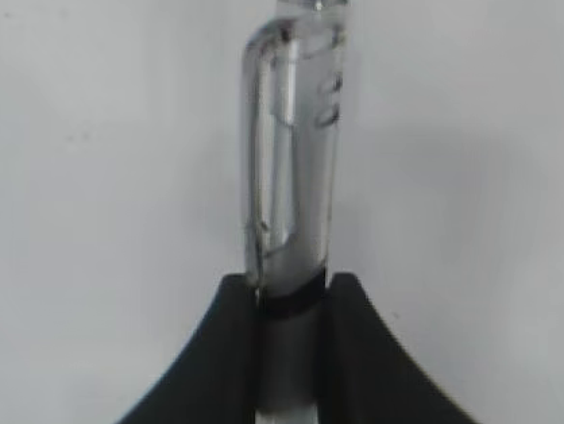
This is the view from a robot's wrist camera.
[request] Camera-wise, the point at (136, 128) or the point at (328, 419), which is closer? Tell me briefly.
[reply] The point at (328, 419), it seems.
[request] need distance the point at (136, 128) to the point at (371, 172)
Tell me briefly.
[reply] Roughly 5.4 cm in a straight line.
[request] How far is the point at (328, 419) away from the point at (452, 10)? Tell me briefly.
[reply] Looks like 8.5 cm.
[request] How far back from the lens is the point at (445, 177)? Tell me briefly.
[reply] About 14.9 cm from the camera.
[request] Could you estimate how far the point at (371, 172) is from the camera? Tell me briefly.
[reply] It's roughly 14.9 cm from the lens.
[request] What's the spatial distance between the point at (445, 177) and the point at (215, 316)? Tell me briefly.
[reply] ~7.1 cm
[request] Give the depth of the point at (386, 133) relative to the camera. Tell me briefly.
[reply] The depth is 14.6 cm.
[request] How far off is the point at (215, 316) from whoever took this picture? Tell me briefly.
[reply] About 10.1 cm.
